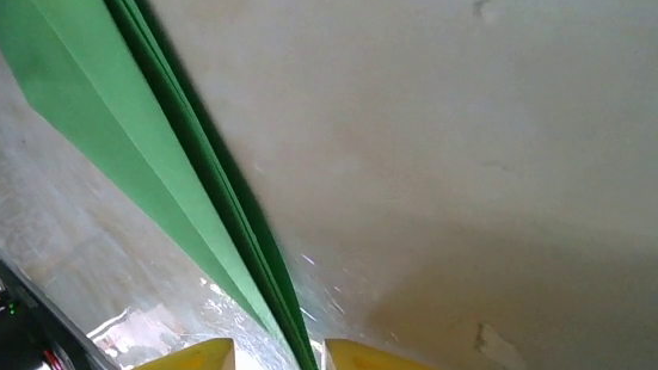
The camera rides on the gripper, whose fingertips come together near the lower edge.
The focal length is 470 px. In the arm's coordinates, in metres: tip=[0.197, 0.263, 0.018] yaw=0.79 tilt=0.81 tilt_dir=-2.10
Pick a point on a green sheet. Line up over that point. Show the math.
Green sheet: pixel (88, 54)
Where the gripper would land: (303, 340)
Error right in the picture ≈ -0.068 m
Error up in the picture ≈ 0.043 m
Picture right, in the arm's axes = (cos(yaw), sin(yaw)) = (cos(0.79), sin(0.79)) = (0.704, 0.710)
Picture up, in the arm's axes = (-sin(yaw), cos(yaw)) = (-0.710, 0.704)
Move = error right × picture right + error up × picture up = -0.068 × (0.704, 0.710) + 0.043 × (-0.710, 0.704) = (-0.078, -0.018) m
Target = tip + move = (0.197, 0.263) + (-0.078, -0.018) = (0.119, 0.245) m
Length of the move = √((-0.078)² + (-0.018)²) = 0.080 m
Lined up to begin with (within 0.02 m)? 0.080 ≥ 0.02, so no
